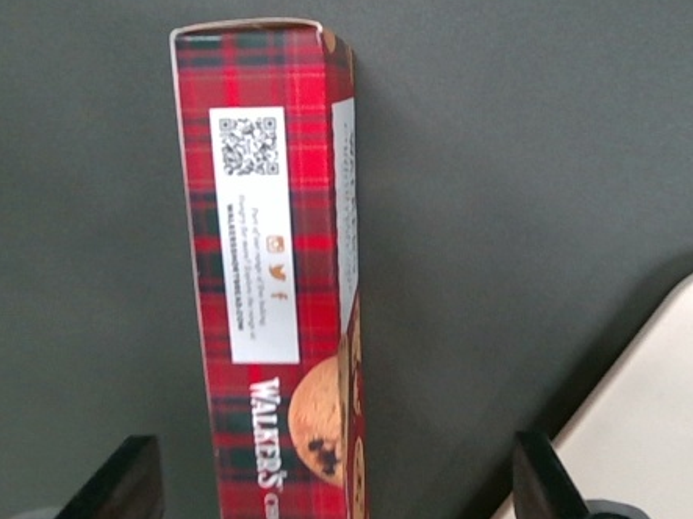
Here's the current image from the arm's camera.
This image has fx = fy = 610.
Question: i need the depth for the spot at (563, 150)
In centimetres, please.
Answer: 23.3 centimetres

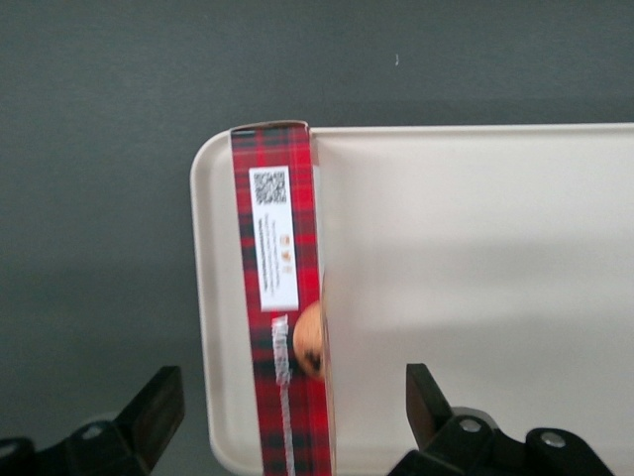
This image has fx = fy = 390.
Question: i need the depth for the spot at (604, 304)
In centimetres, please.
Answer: 25.7 centimetres

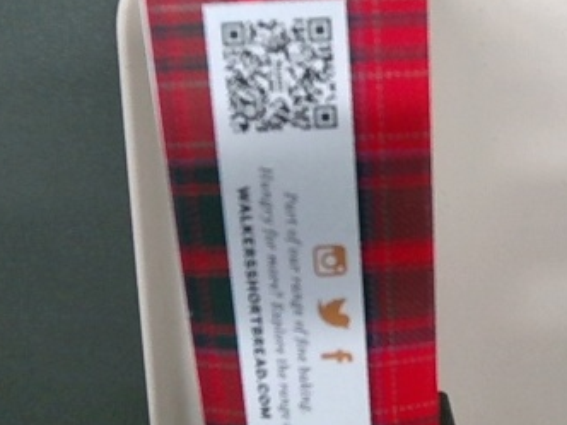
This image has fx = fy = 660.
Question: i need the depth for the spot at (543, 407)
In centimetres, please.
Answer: 22.9 centimetres

